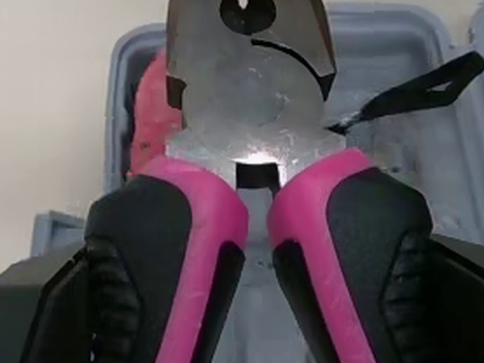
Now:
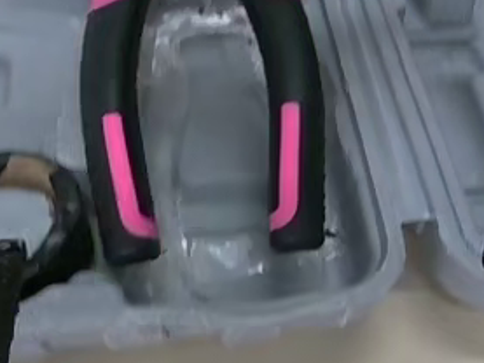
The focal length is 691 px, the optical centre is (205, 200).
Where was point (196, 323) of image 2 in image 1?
out of view
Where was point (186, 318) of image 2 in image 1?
out of view
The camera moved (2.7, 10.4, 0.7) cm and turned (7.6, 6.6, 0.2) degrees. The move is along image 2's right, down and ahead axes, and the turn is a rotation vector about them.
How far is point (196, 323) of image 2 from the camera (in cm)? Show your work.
In image 1: out of view, so can't triangulate
Depth by eye ≈ 14.0 cm
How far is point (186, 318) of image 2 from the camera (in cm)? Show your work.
In image 1: out of view, so can't triangulate
Depth by eye ≈ 14.0 cm
